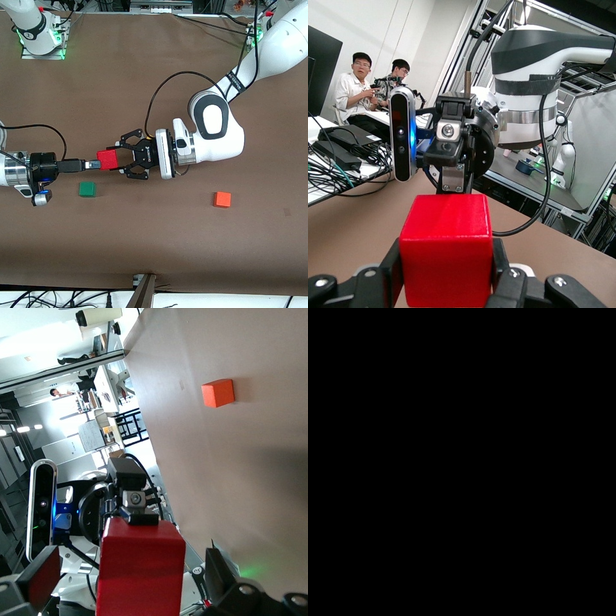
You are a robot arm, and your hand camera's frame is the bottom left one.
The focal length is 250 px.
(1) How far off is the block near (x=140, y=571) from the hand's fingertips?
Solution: 1.8 centimeters.
